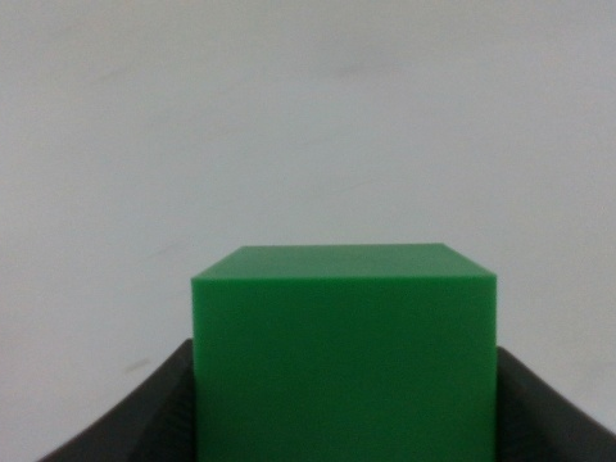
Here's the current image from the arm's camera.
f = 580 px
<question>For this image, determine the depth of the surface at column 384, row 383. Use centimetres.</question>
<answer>10</answer>
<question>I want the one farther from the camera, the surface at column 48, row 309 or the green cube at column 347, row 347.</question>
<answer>surface at column 48, row 309</answer>
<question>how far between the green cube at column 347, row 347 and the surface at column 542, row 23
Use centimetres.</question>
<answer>24</answer>
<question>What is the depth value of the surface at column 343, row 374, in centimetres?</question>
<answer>10</answer>
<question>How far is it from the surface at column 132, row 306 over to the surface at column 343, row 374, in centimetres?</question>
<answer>20</answer>
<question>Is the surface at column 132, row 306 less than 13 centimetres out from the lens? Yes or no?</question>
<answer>No</answer>
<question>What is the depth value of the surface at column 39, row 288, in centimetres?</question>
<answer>28</answer>
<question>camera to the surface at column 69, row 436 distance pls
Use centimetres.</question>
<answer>28</answer>
